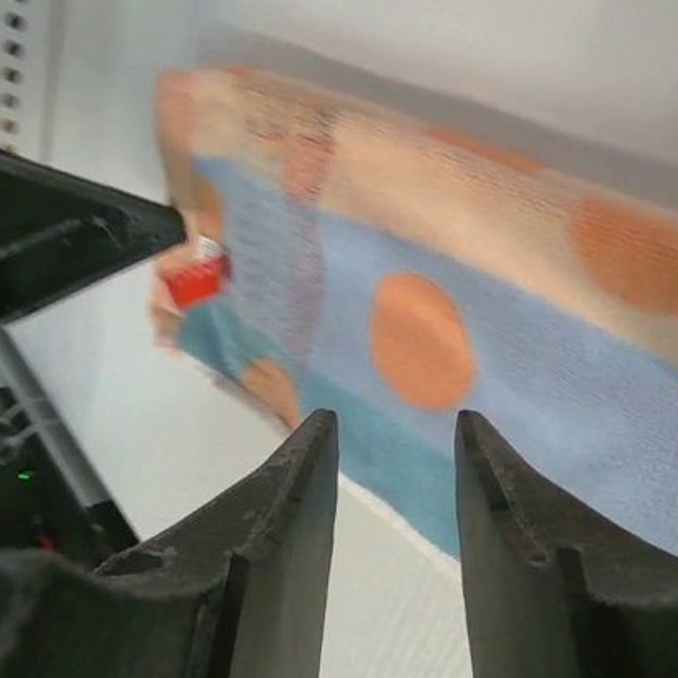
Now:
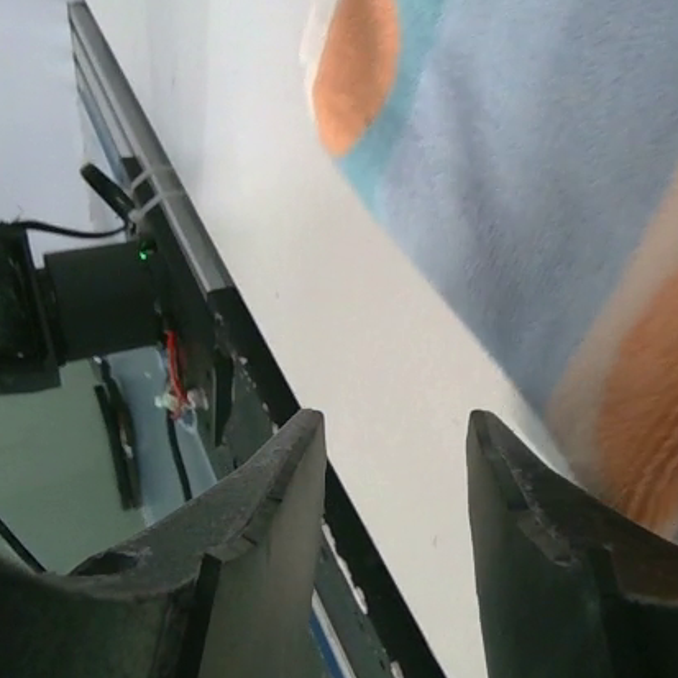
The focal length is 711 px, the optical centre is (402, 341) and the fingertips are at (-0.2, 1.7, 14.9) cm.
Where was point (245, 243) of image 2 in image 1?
[130, 463]
